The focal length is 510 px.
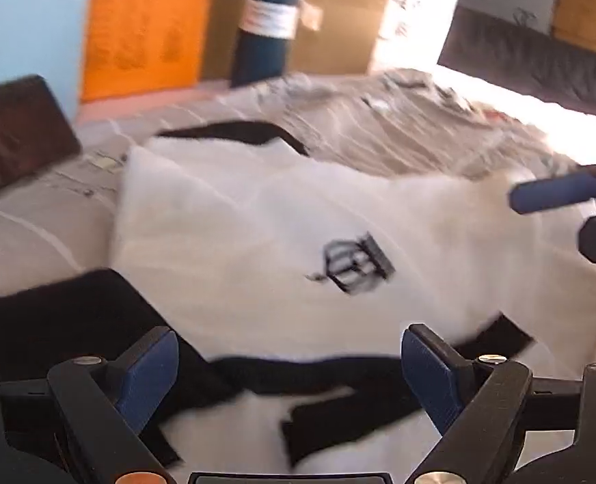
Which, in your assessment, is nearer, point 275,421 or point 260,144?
point 275,421

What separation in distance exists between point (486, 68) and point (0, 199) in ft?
6.391

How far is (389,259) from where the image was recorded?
0.271 m

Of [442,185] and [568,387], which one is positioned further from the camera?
[442,185]

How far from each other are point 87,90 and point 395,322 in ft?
1.316

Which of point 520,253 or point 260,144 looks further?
point 260,144

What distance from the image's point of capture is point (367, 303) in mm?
249

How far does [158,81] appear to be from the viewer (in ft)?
1.786

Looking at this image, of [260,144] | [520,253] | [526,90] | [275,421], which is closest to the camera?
[275,421]

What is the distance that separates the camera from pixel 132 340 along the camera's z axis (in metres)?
0.185

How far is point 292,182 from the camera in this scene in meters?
0.324

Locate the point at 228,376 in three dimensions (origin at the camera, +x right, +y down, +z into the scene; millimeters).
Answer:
(-26, 52, 190)

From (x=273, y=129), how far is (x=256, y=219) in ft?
0.368

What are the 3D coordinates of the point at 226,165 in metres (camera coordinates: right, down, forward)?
(-0.047, -0.051, 0.334)

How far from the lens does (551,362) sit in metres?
0.225

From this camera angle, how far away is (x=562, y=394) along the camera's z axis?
9.3 centimetres

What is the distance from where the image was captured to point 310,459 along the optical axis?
0.167 metres

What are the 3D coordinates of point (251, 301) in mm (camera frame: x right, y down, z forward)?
(-21, 28, 233)

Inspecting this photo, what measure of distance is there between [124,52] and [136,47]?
0.052 ft

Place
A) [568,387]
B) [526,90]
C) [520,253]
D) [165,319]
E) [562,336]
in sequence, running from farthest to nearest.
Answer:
[526,90], [520,253], [562,336], [165,319], [568,387]

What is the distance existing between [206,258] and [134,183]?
54mm

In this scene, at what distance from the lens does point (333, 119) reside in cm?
48.5

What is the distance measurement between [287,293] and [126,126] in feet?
0.779
